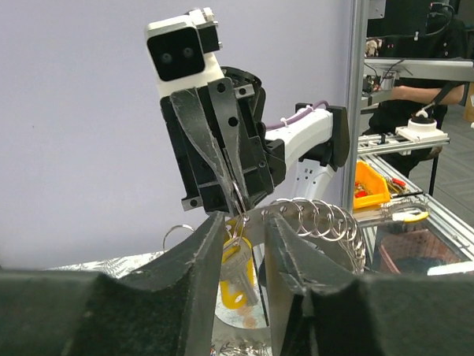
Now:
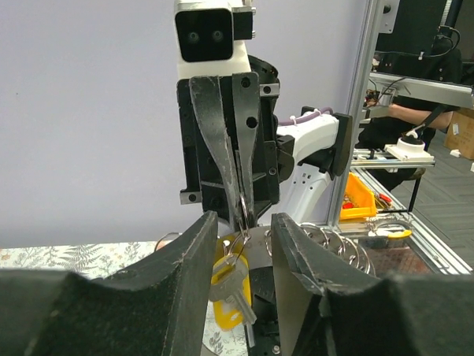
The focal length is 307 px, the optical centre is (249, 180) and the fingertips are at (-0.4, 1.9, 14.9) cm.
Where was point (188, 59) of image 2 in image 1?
[165, 78]
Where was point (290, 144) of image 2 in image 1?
[280, 148]
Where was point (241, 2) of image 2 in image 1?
[203, 19]
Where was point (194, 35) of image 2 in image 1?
[167, 56]
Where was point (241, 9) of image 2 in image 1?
[204, 25]
